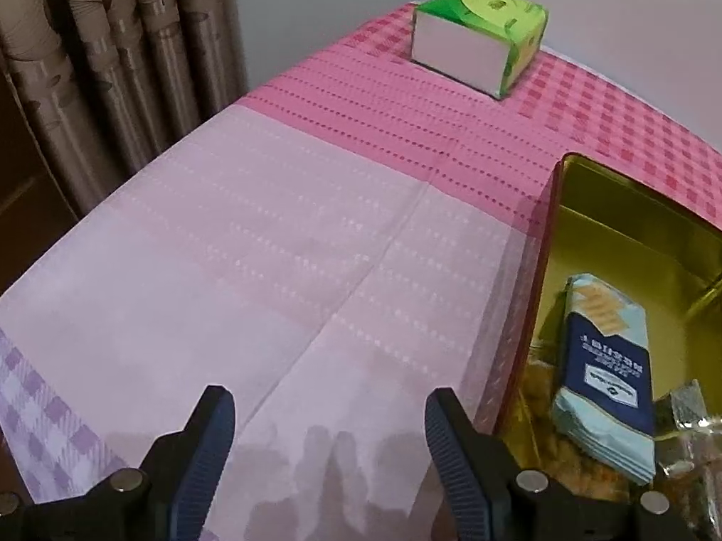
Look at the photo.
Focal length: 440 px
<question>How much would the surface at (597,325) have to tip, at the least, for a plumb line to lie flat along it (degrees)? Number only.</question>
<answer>71</answer>
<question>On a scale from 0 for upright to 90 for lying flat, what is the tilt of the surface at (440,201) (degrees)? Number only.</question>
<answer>90</answer>
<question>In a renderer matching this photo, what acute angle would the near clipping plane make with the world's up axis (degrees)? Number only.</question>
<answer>56</answer>
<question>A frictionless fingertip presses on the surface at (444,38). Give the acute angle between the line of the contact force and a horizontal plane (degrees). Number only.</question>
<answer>1</answer>
